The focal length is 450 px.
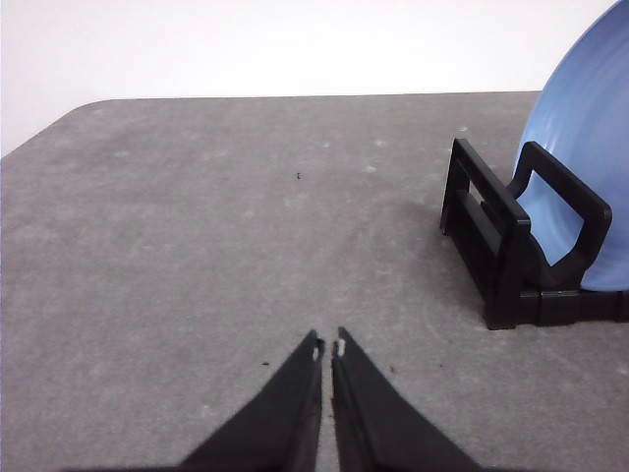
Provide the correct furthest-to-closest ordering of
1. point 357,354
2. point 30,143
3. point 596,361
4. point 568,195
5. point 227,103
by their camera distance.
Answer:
point 227,103 → point 30,143 → point 568,195 → point 596,361 → point 357,354

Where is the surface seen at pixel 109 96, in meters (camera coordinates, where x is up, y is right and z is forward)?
(0.216, -0.340, 0.701)

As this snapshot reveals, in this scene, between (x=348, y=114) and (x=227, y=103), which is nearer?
(x=348, y=114)

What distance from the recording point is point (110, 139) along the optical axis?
1.881ft

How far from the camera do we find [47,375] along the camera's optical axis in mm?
258

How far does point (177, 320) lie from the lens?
29.4cm

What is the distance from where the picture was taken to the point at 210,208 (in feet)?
1.359

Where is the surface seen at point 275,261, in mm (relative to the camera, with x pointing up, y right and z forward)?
(-20, -40, 345)

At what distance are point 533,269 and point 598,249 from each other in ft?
0.121

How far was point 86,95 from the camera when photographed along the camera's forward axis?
27.57 inches

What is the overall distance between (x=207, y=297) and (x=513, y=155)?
36.7 centimetres

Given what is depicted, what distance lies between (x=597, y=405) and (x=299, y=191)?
297 mm

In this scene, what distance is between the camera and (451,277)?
12.78 inches

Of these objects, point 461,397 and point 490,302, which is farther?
point 490,302

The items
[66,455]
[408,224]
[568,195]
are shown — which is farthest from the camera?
[408,224]

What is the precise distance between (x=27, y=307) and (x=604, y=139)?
0.426 metres

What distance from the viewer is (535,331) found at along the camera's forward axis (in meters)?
0.279

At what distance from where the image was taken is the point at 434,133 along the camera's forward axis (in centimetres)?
56.1

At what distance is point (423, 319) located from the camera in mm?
289

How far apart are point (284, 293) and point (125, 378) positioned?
0.110 meters

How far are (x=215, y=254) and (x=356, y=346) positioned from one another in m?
0.260

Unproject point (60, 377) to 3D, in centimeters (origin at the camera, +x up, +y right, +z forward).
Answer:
(-8.1, -15.3, 25.7)

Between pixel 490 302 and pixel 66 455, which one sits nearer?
pixel 66 455
